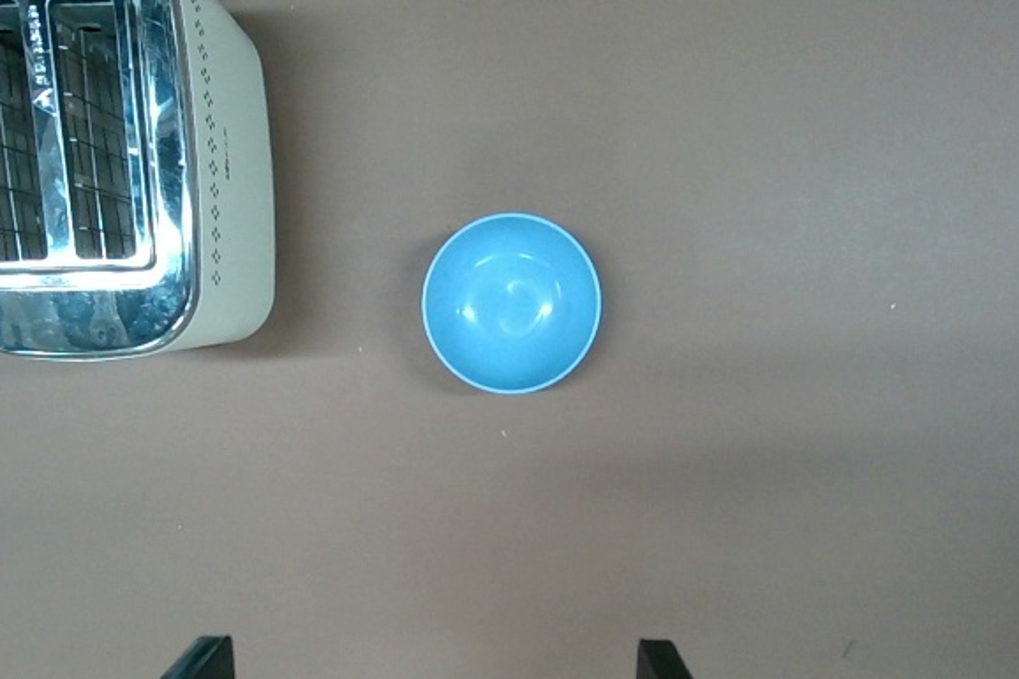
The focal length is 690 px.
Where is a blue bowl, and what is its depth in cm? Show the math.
Pixel: (510, 295)
Edges: (511, 214), (511, 392)
Size in pixels = 392 − 214 = 178 px
Actual size ≈ 13.6 cm
Depth = focal length × actual size ÷ size in pixels = 690 × 13.6 ÷ 178 = 52.7 cm
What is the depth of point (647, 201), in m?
0.555
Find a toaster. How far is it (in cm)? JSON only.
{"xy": [94, 124], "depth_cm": 41.8}
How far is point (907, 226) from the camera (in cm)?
55.4
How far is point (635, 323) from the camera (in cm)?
57.1
